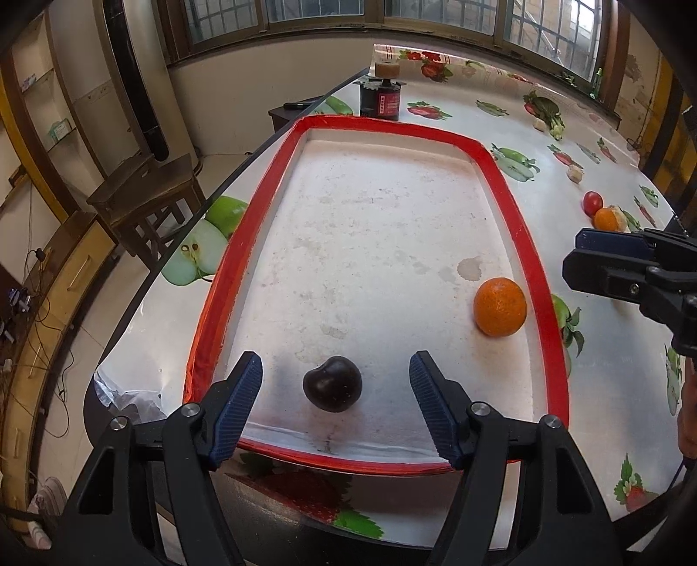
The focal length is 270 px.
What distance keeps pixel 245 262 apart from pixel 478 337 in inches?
6.21

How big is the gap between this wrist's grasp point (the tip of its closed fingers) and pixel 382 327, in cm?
4.0

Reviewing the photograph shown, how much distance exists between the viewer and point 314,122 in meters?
0.256

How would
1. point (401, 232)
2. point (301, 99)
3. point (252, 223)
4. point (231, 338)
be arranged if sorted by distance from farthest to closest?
1. point (301, 99)
2. point (401, 232)
3. point (252, 223)
4. point (231, 338)

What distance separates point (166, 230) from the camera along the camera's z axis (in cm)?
130.1

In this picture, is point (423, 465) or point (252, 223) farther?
point (252, 223)

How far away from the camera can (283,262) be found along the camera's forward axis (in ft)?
0.601

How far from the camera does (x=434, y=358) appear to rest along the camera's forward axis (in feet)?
0.476

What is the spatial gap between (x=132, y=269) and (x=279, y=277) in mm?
1489

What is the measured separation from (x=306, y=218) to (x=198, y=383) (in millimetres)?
143

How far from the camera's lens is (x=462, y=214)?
210 mm

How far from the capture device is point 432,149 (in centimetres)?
26.1

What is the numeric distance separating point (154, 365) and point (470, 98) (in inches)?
26.98

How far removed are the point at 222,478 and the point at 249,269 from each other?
13.0 centimetres

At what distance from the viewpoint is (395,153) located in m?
0.259

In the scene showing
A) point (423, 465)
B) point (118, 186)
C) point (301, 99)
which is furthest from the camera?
point (301, 99)

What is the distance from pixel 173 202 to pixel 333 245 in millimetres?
886

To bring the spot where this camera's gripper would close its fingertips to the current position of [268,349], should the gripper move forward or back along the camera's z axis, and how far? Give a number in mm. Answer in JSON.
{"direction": "forward", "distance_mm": 20}

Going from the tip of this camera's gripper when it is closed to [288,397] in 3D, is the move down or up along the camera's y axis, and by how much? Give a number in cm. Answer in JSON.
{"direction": "down", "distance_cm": 2.6}

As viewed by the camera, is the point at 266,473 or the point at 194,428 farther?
the point at 266,473

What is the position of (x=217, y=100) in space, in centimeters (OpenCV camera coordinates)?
(-78.3, -123.5, 134.7)

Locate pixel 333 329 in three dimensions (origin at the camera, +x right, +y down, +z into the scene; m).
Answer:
(-0.001, 0.026, 0.157)

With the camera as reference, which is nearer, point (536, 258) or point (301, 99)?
point (536, 258)

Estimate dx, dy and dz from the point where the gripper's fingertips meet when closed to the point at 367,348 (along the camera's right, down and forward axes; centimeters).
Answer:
(1.9, 0.1, 1.9)

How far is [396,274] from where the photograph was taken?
17.6 centimetres

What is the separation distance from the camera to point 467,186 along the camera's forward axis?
0.765 ft

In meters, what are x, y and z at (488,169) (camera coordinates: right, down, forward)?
(0.158, -0.121, 0.227)
